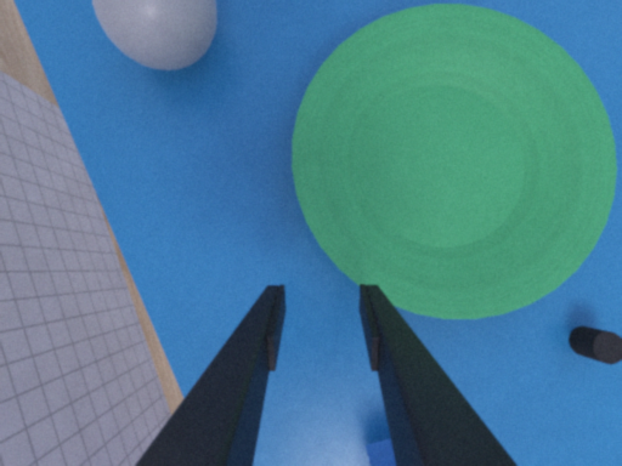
Looking at this photo, what's the depth of point x=357, y=75? (in inches)
7.4 inches

Looking at this photo, what's the depth of the cap at x=597, y=345? (in inches)
6.7 inches

Looking at this photo, what's the depth of the plate at x=454, y=160? (in inches)
7.6 inches

Looking at this photo, what's the depth of the ball at x=159, y=29? (in inches)
6.3 inches

